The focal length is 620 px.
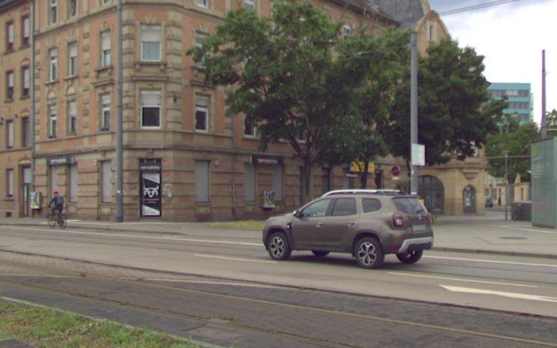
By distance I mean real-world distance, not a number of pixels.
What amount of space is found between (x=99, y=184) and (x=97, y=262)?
21.5 metres

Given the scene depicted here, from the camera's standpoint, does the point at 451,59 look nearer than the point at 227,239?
No

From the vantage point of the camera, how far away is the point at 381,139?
131 ft

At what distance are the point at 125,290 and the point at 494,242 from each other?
13283 millimetres

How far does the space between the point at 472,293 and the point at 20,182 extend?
38389mm

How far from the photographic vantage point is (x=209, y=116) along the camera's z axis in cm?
3587

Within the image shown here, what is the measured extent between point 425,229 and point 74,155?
28.9m

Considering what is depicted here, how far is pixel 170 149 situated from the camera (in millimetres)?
33480

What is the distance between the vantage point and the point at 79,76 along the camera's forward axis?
37.2 meters

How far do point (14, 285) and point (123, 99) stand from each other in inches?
940

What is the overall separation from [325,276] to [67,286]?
15.3 feet

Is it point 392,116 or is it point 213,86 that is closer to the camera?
point 213,86

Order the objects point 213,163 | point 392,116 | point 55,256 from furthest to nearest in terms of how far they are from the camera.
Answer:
point 392,116
point 213,163
point 55,256

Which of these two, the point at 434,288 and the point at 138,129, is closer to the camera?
the point at 434,288

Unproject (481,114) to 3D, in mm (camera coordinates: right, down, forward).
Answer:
(14250, -4079, 43092)

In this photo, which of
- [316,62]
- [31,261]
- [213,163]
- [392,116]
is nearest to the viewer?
[31,261]

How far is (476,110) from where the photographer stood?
138ft

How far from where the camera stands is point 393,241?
12897 mm

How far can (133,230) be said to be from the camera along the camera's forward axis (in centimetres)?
2907

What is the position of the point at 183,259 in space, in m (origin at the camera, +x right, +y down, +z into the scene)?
(-2.33, 2.06, 15.26)

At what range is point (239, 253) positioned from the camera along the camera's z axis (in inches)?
684

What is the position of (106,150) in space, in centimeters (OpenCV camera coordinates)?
(-948, -124, 3444)

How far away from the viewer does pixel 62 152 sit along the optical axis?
3811cm
